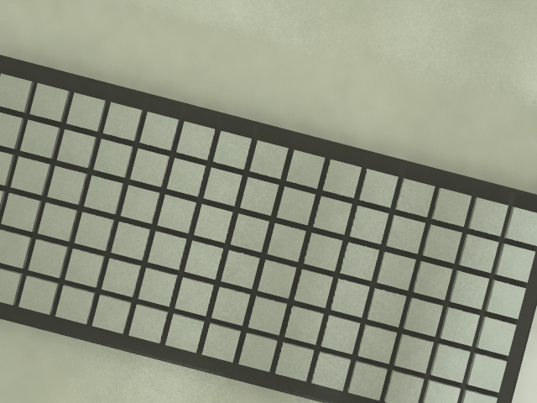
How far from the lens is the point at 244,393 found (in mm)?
356

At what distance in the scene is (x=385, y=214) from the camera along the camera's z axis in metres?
0.339

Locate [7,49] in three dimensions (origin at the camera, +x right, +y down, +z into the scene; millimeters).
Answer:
(-138, -80, 356)

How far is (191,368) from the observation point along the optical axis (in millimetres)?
344

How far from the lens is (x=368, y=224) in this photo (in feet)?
1.113

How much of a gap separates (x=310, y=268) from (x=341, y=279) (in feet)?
0.056

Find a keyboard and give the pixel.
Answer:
[257,248]

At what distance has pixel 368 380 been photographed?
13.36 inches

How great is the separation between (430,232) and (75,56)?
20.5cm

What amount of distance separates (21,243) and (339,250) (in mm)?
160

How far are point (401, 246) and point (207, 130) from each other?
11.3 cm

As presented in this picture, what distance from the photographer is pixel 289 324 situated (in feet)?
1.113

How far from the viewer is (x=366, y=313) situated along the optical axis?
342 mm

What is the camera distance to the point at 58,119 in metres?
0.339

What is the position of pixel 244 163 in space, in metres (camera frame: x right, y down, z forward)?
(-0.012, -0.019, 0.339)
